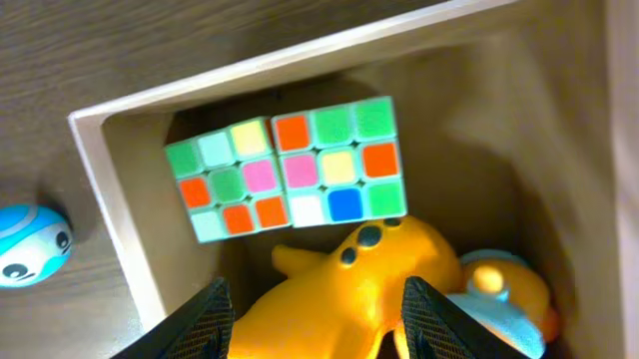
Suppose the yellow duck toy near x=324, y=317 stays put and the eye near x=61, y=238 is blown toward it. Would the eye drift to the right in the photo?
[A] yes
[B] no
[A] yes
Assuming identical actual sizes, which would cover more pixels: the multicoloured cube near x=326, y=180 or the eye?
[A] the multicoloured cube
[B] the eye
[A] the multicoloured cube
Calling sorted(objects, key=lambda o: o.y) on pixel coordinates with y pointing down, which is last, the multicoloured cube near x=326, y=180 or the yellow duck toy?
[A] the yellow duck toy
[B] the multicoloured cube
[A] the yellow duck toy
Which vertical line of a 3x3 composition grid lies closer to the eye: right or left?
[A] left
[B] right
[A] left
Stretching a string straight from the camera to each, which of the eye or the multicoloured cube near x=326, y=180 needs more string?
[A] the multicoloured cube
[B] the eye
[B] the eye
